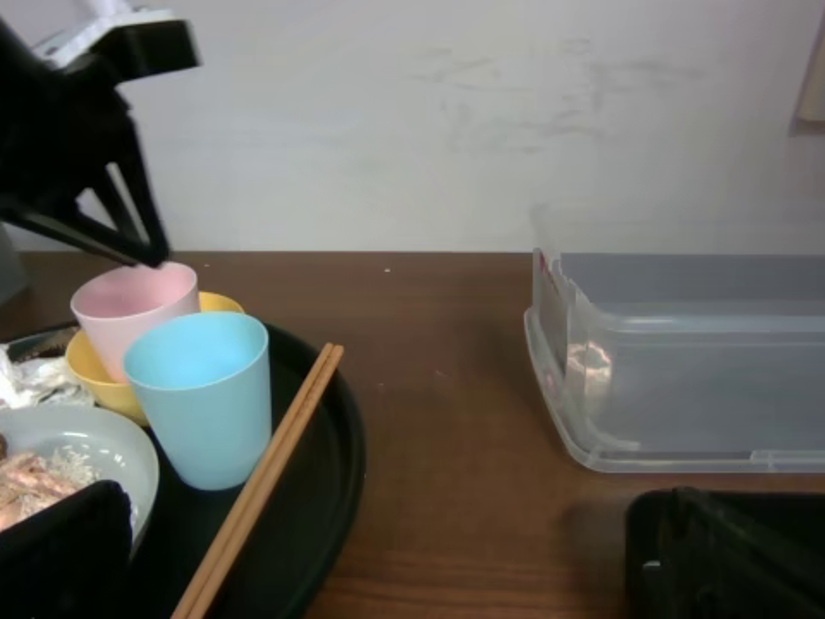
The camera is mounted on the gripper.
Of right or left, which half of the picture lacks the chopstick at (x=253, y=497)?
right

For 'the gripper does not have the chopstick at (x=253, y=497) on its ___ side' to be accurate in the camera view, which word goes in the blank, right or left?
right

